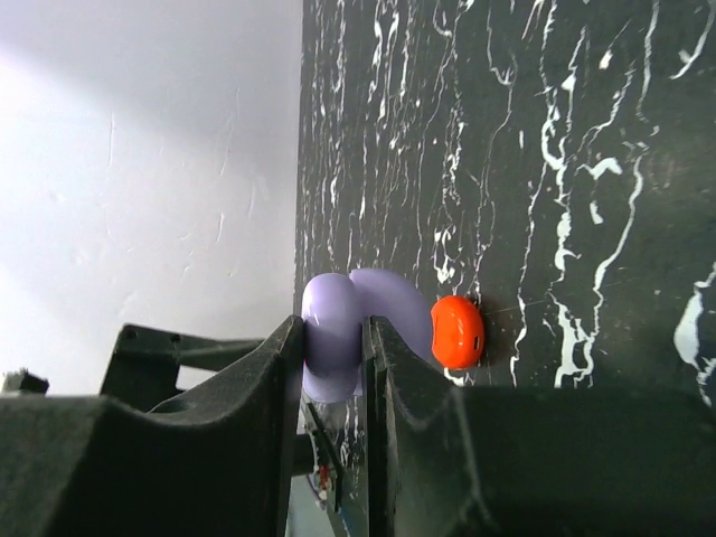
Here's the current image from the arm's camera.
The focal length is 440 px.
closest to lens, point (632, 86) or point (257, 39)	point (632, 86)
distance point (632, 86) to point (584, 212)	5.6 centimeters
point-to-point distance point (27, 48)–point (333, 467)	80.1 centimeters
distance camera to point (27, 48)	69.0 centimeters
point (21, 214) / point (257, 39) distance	50.8 centimeters
